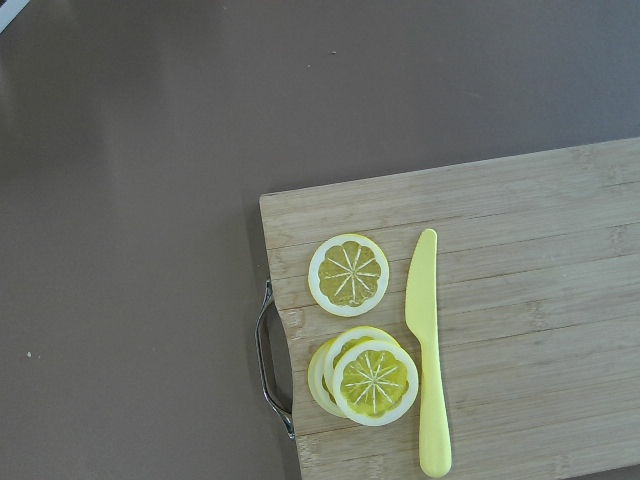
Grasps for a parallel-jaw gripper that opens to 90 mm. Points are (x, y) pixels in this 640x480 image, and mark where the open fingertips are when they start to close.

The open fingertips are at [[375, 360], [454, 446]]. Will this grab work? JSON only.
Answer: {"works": false, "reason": "finger_hits_object"}

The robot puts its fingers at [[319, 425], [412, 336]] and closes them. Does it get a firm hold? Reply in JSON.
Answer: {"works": true}

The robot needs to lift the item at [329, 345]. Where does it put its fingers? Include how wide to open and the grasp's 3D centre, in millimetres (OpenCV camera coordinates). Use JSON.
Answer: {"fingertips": [[364, 434], [368, 312]], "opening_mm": 80, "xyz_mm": [31, 87, 310]}

